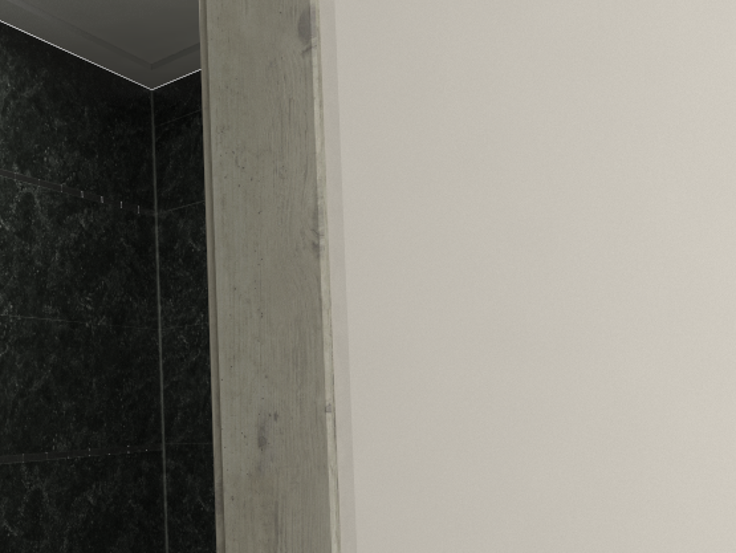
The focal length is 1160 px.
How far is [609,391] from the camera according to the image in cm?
142

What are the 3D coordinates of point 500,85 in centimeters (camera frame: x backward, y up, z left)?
(-151, 25, -17)

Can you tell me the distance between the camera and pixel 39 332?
4.80 m

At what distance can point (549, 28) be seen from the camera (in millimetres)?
1496

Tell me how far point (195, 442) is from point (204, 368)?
35 cm

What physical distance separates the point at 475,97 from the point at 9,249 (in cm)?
352

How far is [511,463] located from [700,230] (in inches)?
14.8

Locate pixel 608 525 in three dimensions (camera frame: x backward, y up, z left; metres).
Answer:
(-1.41, -0.31, -0.30)

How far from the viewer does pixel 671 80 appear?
1432 mm

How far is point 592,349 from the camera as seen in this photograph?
1436 millimetres

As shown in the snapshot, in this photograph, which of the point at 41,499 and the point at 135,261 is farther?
the point at 135,261

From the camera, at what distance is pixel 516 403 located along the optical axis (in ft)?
4.81

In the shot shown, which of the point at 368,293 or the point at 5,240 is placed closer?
the point at 368,293

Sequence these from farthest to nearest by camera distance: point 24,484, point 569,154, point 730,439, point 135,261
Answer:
point 135,261
point 24,484
point 569,154
point 730,439

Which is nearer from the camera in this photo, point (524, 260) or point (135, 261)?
point (524, 260)

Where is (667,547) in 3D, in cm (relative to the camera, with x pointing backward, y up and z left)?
(-138, -33, -37)

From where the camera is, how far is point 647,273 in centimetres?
142

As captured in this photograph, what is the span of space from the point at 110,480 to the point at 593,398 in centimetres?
406

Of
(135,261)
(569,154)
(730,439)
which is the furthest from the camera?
(135,261)

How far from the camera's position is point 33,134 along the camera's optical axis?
4.89 meters

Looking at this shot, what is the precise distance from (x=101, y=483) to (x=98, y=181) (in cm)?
134

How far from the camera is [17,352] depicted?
4661 millimetres

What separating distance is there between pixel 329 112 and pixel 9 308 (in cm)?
335
